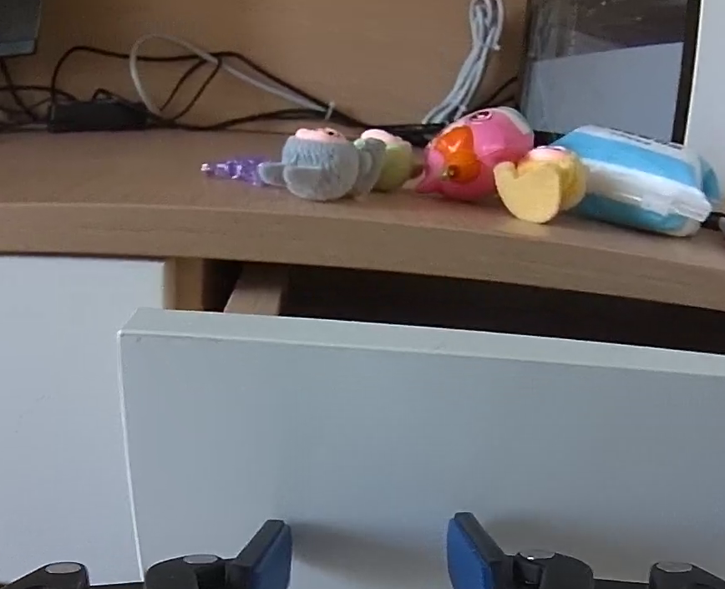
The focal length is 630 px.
**the depth at the pink toy @ <473, 154>, in cm?**
26.3

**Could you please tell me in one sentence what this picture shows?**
A robot gripper faces a partly open white drawer beneath a wooden desktop that holds several small colourful toys and a blue and white soft pack.

**quick check: the blue-white wipes pack @ <640, 179> or pixel <707, 100> closer to cam?**
blue-white wipes pack @ <640, 179>

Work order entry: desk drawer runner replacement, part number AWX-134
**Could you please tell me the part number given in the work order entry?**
The part number is AWX-134.

**The yellow toy @ <537, 184> vs pixel <371, 517>: is the first one nearer the camera? Answer yes or no.**
No

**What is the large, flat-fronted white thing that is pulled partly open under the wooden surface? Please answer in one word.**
Drawer

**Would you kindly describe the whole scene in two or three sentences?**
A wooden desktop holds a row of small toys in grey, pink, yellow and purple, next to a blue and white pack. Black and white cables lie along the back of the desk. Below the desktop, a white drawer is partly open, and the dark and blue fingers of a gripper are visible at the bottom of the view.

**Please tell me the depth of the white drawer @ <531, 425> as seen from the camera. (in cm)**
13.2

